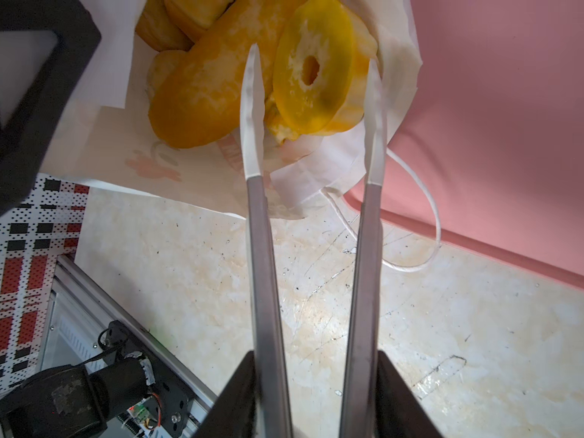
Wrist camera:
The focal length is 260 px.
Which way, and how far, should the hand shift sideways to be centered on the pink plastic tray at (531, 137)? Just about 17.6 cm to the right.
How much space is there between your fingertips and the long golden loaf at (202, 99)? Roughly 15.3 cm.
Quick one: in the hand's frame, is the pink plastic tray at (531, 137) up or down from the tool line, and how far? Around 5.4 cm up, I think.
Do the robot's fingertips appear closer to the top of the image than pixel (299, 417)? Yes.
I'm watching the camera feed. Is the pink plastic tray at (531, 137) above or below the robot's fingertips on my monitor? The pink plastic tray at (531, 137) appears above the robot's fingertips in the frame.
